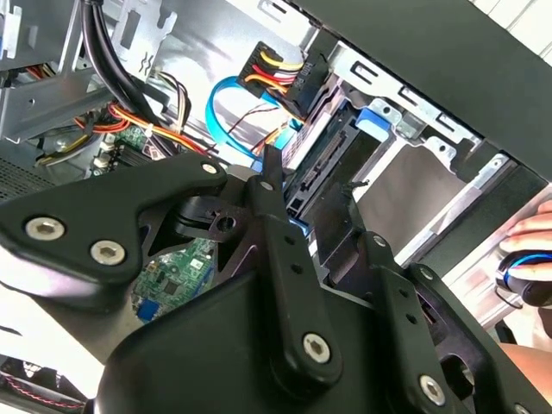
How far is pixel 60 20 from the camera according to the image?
0.260m

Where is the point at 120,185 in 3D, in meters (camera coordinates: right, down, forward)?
(-0.038, -0.005, 0.084)

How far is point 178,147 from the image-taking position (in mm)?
280

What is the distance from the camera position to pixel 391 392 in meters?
0.070

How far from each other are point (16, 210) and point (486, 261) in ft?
1.476

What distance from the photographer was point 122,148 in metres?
0.334

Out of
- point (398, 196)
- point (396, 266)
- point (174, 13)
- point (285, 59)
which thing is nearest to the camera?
point (396, 266)

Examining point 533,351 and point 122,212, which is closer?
point 122,212

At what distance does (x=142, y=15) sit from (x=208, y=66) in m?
0.079

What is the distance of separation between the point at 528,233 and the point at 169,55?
0.397m

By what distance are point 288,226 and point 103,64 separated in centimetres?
17.2

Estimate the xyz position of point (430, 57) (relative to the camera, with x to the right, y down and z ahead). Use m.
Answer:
(0.064, -0.060, 0.138)

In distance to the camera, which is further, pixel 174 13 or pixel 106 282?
pixel 174 13

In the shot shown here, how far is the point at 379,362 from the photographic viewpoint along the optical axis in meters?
0.078

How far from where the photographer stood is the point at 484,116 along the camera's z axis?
14.8 cm

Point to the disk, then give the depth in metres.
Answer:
(326,169), 0.188 metres

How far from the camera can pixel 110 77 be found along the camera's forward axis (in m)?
0.209

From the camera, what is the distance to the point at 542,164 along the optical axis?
15.6cm
